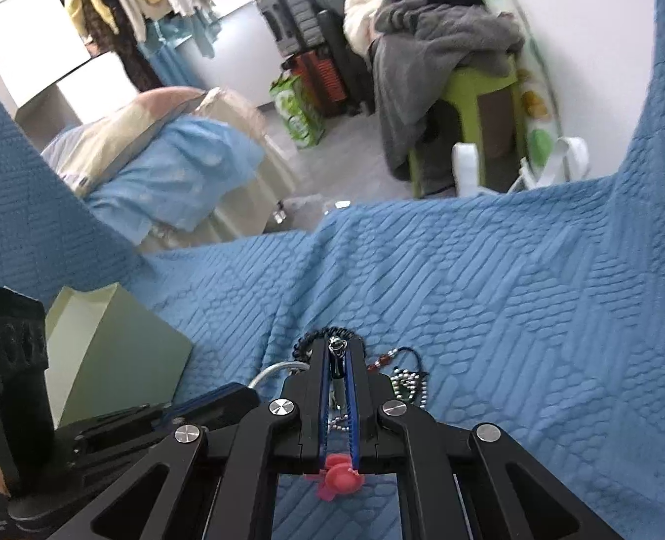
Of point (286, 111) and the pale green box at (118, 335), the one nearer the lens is the pale green box at (118, 335).
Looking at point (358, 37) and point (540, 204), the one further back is point (358, 37).
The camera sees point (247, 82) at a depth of 77.3 in.
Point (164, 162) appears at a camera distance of 20.8 in.
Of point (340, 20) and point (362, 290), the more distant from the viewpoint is point (340, 20).
